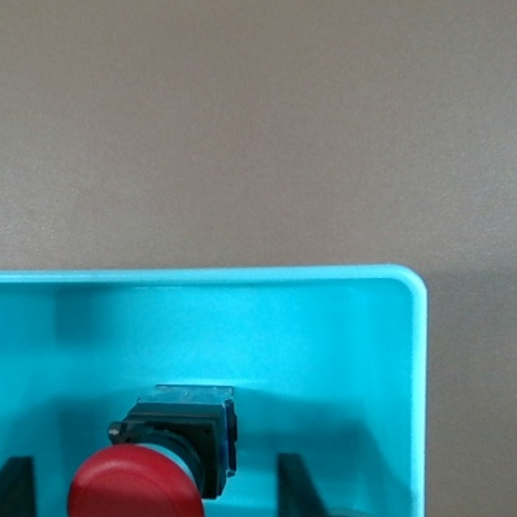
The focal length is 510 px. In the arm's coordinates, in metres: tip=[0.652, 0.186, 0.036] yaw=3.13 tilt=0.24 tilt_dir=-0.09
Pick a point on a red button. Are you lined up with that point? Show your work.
Red button: at (135, 516)
Spot straight below the gripper: (156, 473)
Gap right in the image ≈ 0.005 m (measured parallel to the ground, though from here the point appears left of the landing spot)
Gap up in the image ≈ 0.005 m (measured parallel to the ground, though from here the point appears below the landing spot)
Image right, in the arm's axes = (cos(yaw), sin(yaw)) = (cos(3.13), sin(3.13)) = (-1.000, 0.012)
Image up, in the arm's axes = (-sin(yaw), cos(yaw)) = (-0.012, -1.000)
Move = gap right · image right + gap up · image up = 0.005 · (-1.000, 0.012) + 0.005 · (-0.012, -1.000) = (-0.005, -0.005) m
New position = tip + move = (0.652, 0.186) + (-0.005, -0.005) = (0.647, 0.181) m
Length of the move = √((-0.005)² + (-0.005)²) = 0.007 m
Lined up (within 0.02 m)? 0.007 < 0.02, so yes
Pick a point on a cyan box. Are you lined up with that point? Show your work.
Cyan box: at (160, 279)
Spot straight below the gripper: (156, 473)
Gap right in the image ≈ 0.009 m
Gap up in the image ≈ 0.065 m
Image right, in the arm's axes = (cos(yaw), sin(yaw)) = (cos(3.13), sin(3.13)) = (-1.000, 0.012)
Image up, in the arm's axes = (-sin(yaw), cos(yaw)) = (-0.012, -1.000)
Move = gap right · image right + gap up · image up = 0.009 · (-1.000, 0.012) + 0.065 · (-0.012, -1.000) = (-0.010, -0.065) m
New position = tip + move = (0.652, 0.186) + (-0.010, -0.065) = (0.642, 0.121) m
Length of the move = √((-0.010)² + (-0.065)²) = 0.066 m
Lined up (within 0.02 m)? 0.066 ≥ 0.02, so no
